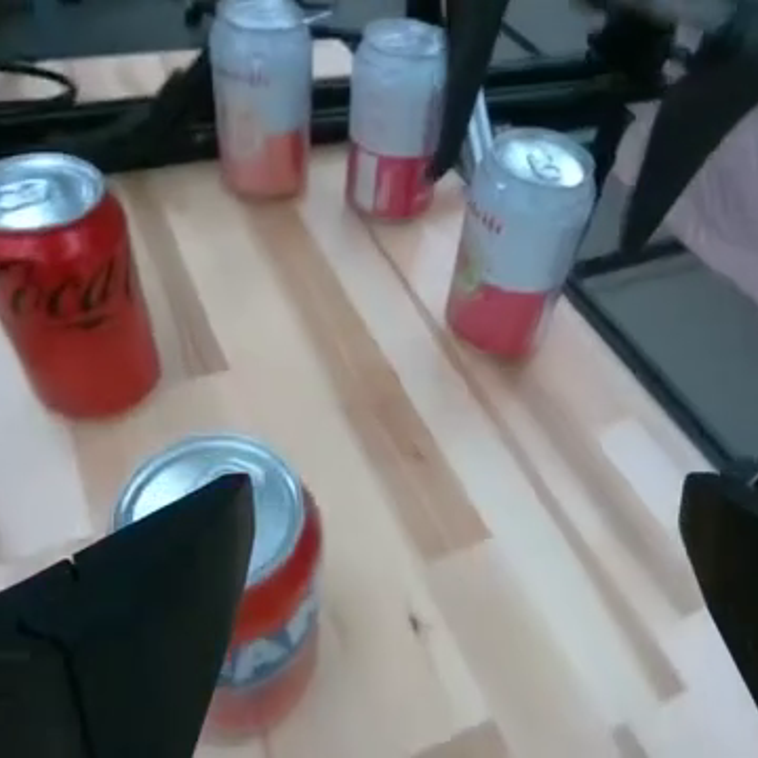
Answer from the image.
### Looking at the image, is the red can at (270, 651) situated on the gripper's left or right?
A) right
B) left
B)

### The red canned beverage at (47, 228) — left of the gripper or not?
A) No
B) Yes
B)

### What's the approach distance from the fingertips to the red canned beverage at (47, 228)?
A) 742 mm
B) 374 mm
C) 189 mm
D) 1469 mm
C)

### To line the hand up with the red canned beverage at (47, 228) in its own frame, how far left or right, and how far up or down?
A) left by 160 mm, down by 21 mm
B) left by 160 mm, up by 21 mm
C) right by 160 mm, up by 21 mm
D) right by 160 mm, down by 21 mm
B)

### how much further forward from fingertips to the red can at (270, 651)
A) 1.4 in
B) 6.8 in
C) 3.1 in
C)

